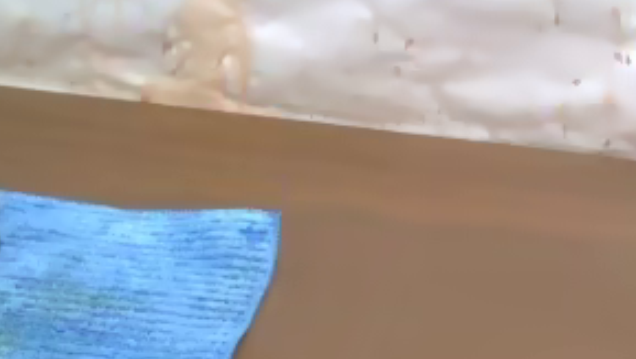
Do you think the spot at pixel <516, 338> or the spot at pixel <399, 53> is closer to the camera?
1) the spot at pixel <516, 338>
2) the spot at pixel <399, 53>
1) the spot at pixel <516, 338>
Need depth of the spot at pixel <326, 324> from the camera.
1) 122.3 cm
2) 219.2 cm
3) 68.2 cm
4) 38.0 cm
4) 38.0 cm
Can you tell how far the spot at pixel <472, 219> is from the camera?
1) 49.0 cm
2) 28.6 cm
1) 49.0 cm
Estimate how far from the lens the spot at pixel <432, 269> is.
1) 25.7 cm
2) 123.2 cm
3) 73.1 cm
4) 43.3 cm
4) 43.3 cm
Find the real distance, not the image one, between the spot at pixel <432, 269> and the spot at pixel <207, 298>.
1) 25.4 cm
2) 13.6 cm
2) 13.6 cm
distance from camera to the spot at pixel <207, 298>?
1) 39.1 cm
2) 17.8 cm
1) 39.1 cm
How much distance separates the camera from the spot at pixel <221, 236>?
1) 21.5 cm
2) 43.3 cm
2) 43.3 cm
